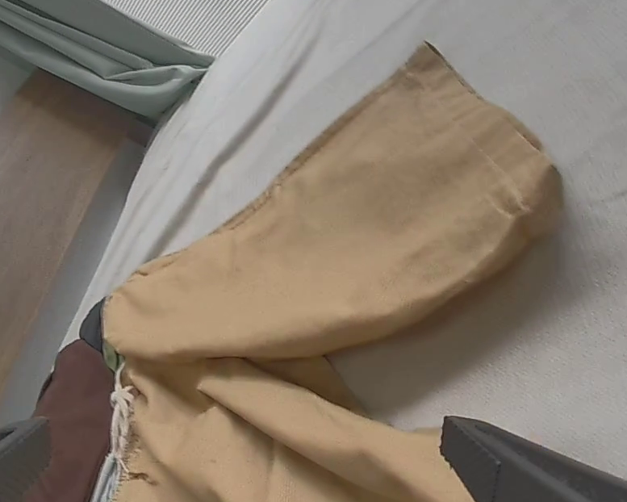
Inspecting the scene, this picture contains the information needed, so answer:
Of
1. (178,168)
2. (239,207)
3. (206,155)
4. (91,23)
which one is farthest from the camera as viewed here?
(91,23)

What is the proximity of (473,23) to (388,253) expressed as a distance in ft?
0.68

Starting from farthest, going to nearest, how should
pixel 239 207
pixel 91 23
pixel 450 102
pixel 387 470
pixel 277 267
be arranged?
pixel 91 23
pixel 239 207
pixel 277 267
pixel 450 102
pixel 387 470

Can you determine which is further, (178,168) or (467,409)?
(178,168)

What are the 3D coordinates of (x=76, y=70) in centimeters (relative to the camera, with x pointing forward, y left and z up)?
(106.1, 71.0, 54.6)

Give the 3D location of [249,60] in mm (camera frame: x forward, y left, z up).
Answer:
(800, 124, 393)

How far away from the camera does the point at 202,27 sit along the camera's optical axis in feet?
3.65

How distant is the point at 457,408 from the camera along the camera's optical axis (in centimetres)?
18.5

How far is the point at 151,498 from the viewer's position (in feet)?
1.07

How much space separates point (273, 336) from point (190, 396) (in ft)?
0.37

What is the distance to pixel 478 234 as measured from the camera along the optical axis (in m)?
0.18

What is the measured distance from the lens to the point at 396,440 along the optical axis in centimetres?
17.0

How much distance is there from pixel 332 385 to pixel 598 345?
14.0cm

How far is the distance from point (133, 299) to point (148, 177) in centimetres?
66.3

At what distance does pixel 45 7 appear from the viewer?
0.94 m

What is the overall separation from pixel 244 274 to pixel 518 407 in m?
0.23

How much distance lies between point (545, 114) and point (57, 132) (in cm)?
130.8

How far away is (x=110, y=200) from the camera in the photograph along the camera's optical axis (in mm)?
1166

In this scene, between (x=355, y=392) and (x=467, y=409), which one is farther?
(x=355, y=392)

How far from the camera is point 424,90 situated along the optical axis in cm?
29.9

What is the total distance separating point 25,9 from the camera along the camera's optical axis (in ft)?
3.04

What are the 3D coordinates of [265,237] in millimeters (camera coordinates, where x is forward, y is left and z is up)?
(356, 41, 11)
